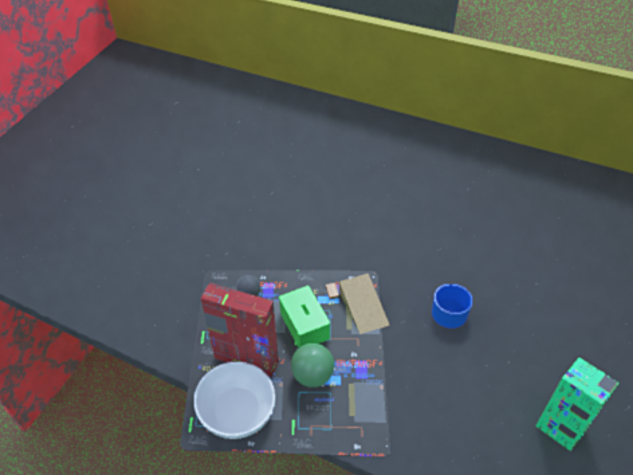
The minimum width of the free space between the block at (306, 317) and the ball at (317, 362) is 18 millimetres.
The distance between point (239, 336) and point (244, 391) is 102 millimetres.
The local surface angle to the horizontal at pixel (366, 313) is 17 degrees.
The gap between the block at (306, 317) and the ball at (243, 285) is 46 millimetres.
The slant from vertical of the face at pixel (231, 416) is 90 degrees.
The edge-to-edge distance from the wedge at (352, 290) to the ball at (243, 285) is 136 millimetres.
